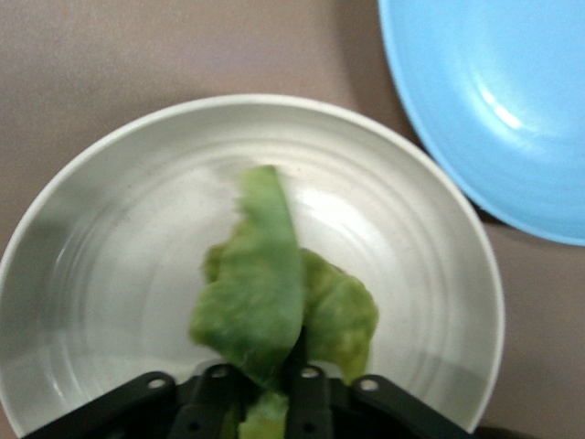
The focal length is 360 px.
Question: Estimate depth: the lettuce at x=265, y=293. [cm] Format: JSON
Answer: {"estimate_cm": 12.2}

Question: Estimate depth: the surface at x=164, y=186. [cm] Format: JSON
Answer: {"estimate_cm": 13.7}

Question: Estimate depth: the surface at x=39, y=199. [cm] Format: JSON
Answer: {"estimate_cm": 12.1}

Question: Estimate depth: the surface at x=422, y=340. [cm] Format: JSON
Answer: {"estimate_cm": 15.6}

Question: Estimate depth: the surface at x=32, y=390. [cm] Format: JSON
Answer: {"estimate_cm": 13.7}

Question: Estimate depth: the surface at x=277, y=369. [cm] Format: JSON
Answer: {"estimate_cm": 12.3}

